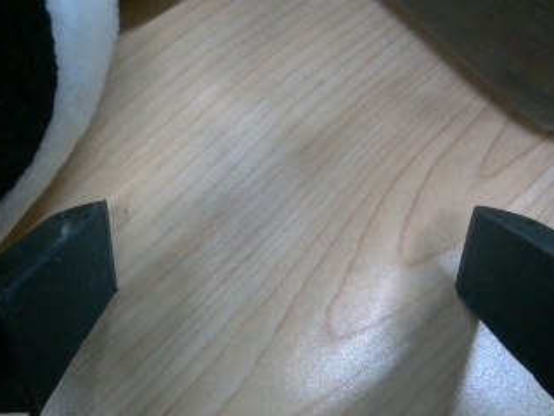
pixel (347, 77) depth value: 13.0 cm
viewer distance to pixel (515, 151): 12.1 cm
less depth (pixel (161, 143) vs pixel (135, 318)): pixel (135, 318)
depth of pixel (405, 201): 11.0 cm
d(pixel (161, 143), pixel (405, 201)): 7.5 cm
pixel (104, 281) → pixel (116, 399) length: 2.8 cm
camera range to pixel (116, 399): 8.3 cm
